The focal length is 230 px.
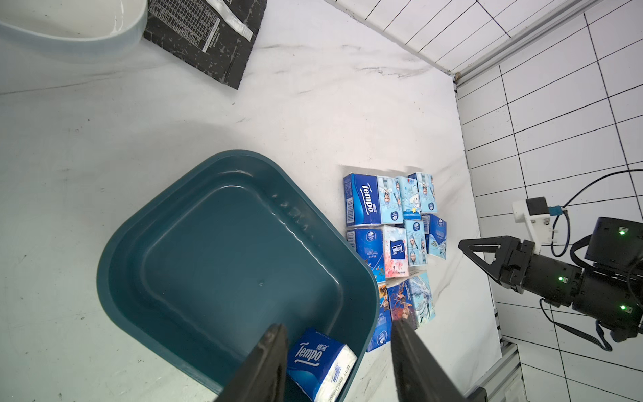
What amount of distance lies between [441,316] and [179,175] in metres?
0.493

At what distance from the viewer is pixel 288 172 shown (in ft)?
1.023

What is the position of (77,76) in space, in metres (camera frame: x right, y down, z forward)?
(-0.218, -0.104, 0.216)

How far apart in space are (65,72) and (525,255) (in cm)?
54.5

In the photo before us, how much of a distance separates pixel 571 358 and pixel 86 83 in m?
0.917

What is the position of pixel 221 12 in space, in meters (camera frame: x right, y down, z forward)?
(-0.119, -0.212, 0.280)

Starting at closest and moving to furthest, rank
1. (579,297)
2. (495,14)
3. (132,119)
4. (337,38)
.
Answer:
(132,119) → (579,297) → (337,38) → (495,14)

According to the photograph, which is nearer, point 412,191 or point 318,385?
point 318,385

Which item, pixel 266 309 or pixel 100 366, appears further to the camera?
pixel 266 309

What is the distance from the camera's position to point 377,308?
26.7 centimetres

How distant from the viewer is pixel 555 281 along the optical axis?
0.285 meters

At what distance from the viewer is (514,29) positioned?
54.1cm

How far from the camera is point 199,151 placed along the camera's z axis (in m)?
0.258

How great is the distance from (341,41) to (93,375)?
50.7cm

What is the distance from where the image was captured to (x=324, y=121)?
36.0 cm

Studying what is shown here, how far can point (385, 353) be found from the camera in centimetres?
34.8

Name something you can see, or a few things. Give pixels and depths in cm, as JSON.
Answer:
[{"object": "blue box", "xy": [222, 243], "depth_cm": 25.2}]

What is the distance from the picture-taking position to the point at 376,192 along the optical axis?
354 millimetres
